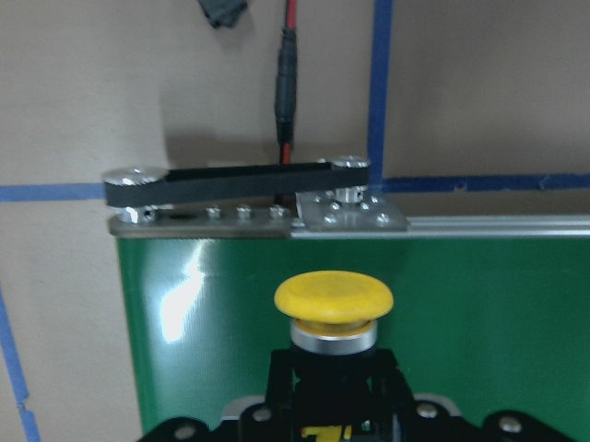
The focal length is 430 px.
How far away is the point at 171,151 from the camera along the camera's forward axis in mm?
247

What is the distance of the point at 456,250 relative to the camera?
19.6cm

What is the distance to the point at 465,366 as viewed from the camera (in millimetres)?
217

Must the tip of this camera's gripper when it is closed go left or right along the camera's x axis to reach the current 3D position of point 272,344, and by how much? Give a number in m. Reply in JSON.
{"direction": "left", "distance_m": 0.025}

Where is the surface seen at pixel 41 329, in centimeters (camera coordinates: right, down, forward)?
(-17.0, 7.1, 28.3)

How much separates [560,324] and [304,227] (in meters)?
0.14

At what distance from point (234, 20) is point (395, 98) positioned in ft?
0.32

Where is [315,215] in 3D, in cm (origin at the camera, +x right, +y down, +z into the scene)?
(0.9, -0.3, 20.7)

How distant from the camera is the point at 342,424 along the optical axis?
0.443ft

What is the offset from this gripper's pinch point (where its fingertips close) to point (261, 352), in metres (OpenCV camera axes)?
(-0.030, 0.006, 0.050)

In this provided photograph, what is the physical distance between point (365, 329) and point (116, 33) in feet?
0.65

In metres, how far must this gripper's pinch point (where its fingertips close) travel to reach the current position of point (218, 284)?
0.07

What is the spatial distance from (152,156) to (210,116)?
1.63 inches

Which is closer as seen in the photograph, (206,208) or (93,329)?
(206,208)

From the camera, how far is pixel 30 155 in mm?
245

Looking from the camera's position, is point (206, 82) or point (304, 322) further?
point (206, 82)

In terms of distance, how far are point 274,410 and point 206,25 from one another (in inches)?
7.68

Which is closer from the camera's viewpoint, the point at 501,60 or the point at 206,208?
the point at 206,208

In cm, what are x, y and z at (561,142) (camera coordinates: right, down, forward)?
(15.9, -4.8, 25.7)

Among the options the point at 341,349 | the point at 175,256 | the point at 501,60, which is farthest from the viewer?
the point at 501,60

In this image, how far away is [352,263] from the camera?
197 millimetres

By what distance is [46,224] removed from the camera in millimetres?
259

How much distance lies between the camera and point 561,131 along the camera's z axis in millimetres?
254

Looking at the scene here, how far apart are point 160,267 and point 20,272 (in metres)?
0.14

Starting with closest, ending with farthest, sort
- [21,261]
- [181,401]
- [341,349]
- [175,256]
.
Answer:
1. [341,349]
2. [175,256]
3. [181,401]
4. [21,261]

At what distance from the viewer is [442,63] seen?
9.38 inches

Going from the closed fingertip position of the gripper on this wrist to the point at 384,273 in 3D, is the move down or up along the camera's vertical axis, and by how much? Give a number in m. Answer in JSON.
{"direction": "up", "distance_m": 0.034}
